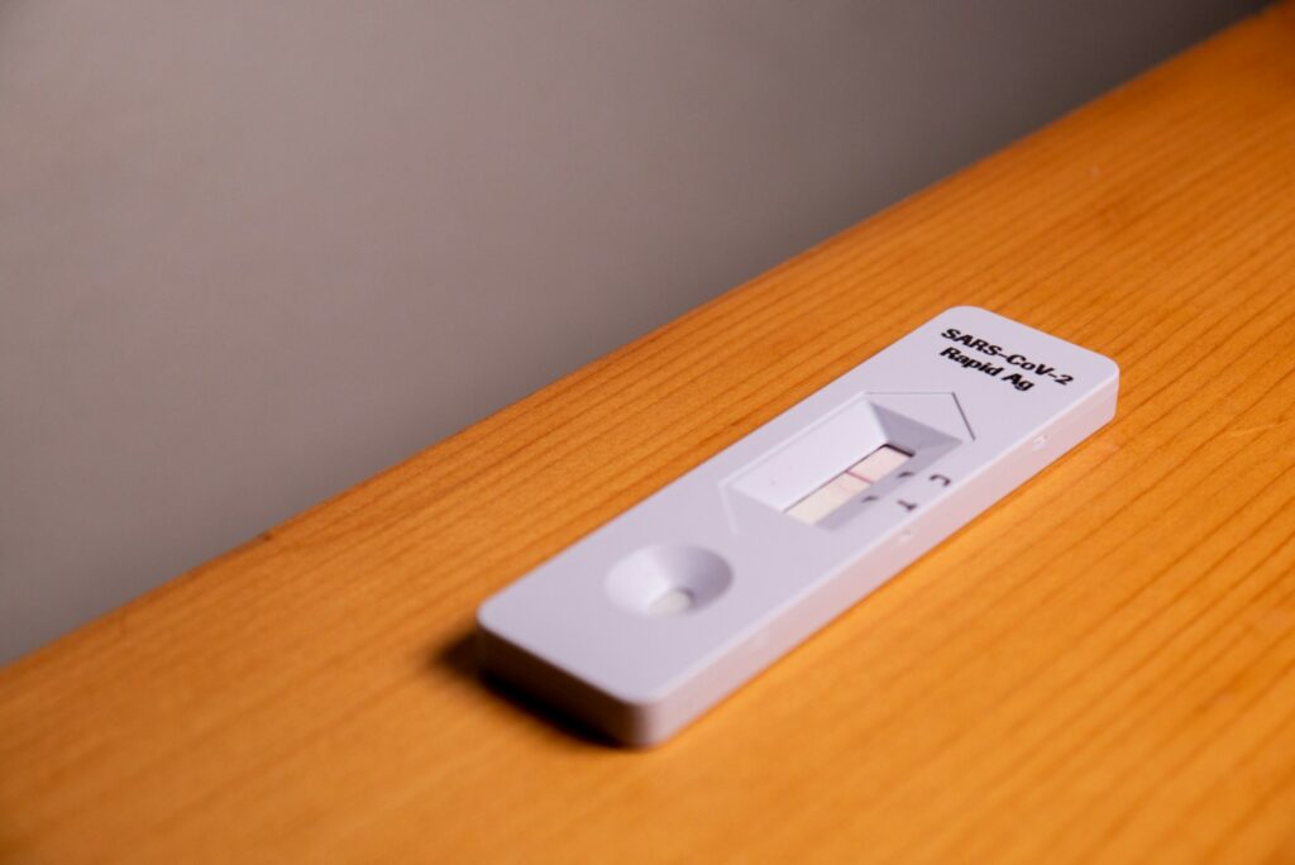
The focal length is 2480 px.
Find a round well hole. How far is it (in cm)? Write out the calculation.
Position in the image: (668, 581)
Opposite edges: (606, 587), (732, 574)
Apparent span = sqrt((732 - 606)^2 + (587 - 574)^2) = 127 px
Actual span: about 1.1 cm
Depth = focal length * actual span / apparent span = 2480 * 1.1 / 127 = 21.5 cm
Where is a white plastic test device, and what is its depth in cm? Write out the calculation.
Position in the image: (794, 525)
Opposite edges: (520, 686), (1094, 354)
Apparent span = sqrt((1094 - 520)^2 + (686 - 354)^2) = 663 px
Actual span: about 5.7 cm
Depth = focal length * actual span / apparent span = 2480 * 5.7 / 663 = 21.3 cm
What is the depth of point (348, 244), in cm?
23.3
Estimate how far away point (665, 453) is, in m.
0.23
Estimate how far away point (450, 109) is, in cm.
23.5
